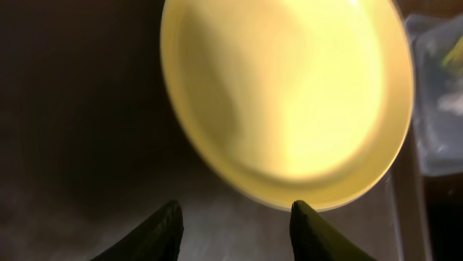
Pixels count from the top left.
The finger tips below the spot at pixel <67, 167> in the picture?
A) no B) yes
B
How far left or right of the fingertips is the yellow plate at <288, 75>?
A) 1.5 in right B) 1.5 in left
A
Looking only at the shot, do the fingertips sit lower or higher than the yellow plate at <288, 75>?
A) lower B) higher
A
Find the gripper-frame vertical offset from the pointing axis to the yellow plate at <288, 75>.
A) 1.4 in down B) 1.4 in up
B
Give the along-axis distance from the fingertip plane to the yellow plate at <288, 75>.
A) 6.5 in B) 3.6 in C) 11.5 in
B
